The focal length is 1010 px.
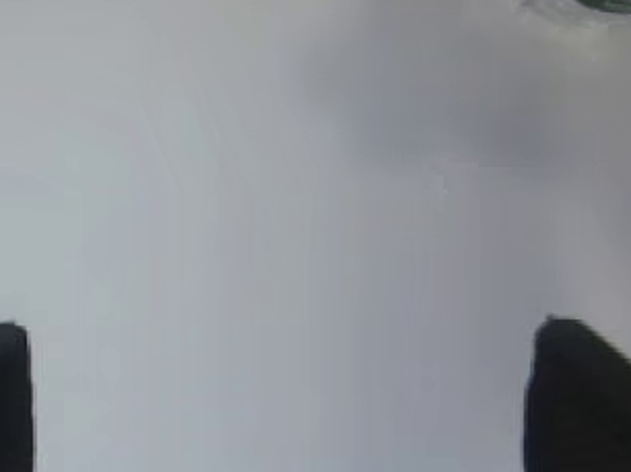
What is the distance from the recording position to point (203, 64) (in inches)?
12.96

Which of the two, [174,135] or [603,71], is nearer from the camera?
[174,135]

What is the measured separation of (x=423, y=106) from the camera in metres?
0.341

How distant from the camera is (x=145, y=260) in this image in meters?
0.324

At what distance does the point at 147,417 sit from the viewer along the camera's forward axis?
0.322m

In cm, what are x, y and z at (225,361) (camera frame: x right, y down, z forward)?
(-2.9, 4.0, 32.7)

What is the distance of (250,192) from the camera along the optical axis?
33.0 centimetres

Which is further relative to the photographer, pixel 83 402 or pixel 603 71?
pixel 603 71

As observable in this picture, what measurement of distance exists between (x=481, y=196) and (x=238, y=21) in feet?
0.329

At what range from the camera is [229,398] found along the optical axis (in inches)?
12.86

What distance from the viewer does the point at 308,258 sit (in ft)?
1.090

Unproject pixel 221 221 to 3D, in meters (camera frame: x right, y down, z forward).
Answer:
(-0.030, -0.005, 0.328)

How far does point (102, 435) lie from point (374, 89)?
141 mm

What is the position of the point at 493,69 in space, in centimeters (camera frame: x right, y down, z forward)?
(6.1, -5.7, 34.5)

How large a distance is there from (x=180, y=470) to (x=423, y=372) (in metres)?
0.083

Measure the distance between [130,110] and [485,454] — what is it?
159 mm

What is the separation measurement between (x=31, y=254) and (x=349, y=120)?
0.112 m

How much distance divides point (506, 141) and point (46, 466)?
0.181 meters

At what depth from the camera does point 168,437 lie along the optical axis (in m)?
0.323

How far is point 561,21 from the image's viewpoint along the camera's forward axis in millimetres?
346
